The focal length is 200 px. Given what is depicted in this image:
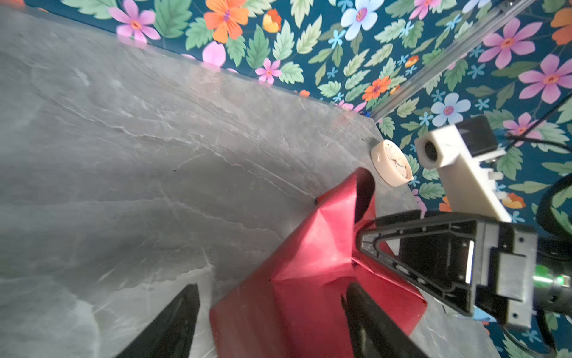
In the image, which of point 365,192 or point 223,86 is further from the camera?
point 223,86

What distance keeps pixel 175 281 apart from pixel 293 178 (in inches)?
8.86

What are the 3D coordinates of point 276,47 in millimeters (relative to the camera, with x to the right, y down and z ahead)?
(4, -253, 407)

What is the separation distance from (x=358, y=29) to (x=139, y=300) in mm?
569

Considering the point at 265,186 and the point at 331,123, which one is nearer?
the point at 265,186

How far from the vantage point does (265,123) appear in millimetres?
375

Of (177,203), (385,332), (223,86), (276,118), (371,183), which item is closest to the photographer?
(385,332)

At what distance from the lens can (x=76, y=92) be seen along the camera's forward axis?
22.2 cm

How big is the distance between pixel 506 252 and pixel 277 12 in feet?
1.374

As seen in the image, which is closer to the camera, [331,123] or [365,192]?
[365,192]

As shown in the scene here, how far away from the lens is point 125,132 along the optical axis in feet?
0.764

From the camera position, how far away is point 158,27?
0.316 metres

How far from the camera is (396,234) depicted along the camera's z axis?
0.500 feet

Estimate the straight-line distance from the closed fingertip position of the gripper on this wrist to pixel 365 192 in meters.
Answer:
0.087

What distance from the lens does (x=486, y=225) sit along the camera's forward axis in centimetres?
13.1

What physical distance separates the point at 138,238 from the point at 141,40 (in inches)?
11.93

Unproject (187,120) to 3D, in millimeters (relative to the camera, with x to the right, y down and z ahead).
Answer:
(-124, -81, 287)

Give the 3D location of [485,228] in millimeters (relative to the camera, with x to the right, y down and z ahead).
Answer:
(139, 29, 131)

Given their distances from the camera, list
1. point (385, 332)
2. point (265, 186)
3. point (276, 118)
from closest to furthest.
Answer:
1. point (385, 332)
2. point (265, 186)
3. point (276, 118)

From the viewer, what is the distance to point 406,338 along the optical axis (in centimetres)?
6.3

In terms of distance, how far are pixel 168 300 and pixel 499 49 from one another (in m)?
0.847

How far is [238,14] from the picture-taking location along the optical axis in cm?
33.7

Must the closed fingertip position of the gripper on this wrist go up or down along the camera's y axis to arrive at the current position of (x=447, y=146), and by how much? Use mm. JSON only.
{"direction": "up", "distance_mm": 77}

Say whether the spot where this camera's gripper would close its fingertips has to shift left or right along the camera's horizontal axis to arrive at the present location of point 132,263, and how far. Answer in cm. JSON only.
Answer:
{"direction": "left", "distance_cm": 13.1}

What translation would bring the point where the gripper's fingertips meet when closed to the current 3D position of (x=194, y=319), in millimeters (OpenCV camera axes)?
(-34, 5, -7)

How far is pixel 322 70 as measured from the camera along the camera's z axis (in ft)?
1.621

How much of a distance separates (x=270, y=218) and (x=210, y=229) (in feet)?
0.285
